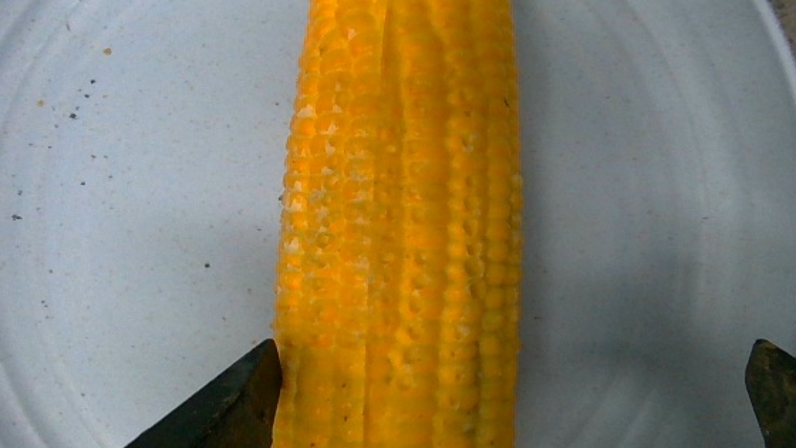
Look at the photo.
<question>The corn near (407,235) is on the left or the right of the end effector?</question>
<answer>left</answer>
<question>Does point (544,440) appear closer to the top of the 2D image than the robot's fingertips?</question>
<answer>no</answer>
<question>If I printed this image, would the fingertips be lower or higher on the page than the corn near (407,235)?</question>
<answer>lower</answer>
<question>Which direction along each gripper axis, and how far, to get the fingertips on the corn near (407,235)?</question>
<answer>0.6 inches left, 0.8 inches up, 0.3 inches forward</answer>
